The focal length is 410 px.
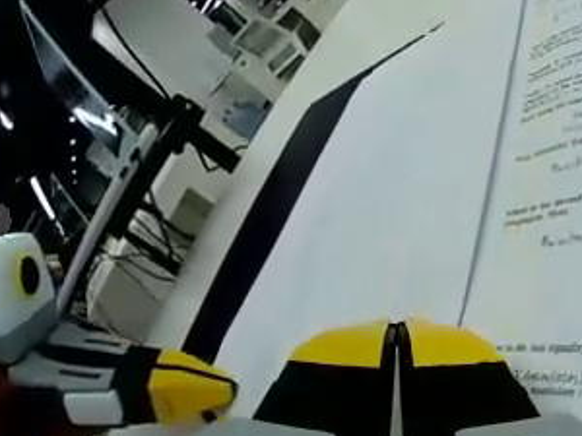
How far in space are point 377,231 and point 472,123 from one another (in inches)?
2.59

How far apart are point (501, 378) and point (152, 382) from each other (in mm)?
190

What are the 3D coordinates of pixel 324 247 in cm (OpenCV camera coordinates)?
(1.8, 1.6, 22.2)

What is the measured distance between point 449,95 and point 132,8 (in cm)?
495.4

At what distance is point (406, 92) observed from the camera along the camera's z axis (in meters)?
0.25

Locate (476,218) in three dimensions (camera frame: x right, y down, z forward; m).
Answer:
(0.064, 0.001, 0.132)

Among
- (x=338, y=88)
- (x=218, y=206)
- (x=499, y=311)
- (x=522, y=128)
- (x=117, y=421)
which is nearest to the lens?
(x=499, y=311)

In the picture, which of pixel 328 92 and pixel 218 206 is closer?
pixel 328 92

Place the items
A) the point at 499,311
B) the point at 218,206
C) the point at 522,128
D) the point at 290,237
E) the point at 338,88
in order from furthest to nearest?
the point at 218,206 → the point at 338,88 → the point at 290,237 → the point at 522,128 → the point at 499,311

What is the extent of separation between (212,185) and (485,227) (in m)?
1.95

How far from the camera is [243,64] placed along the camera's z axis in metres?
3.42

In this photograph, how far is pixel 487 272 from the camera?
0.12 m

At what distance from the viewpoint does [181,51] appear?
13.865 feet

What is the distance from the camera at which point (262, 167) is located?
462 millimetres

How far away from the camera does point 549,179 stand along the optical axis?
110mm

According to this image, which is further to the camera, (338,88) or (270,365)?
(338,88)

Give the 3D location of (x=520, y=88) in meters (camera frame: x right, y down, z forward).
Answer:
(0.096, -0.053, 0.146)

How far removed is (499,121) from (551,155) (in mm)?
40

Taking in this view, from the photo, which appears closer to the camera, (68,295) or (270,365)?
(270,365)

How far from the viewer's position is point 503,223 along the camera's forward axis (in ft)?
0.39

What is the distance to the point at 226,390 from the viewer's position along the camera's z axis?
0.22 m

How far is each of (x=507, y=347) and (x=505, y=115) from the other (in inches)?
3.89

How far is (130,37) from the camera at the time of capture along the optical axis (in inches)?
159.70
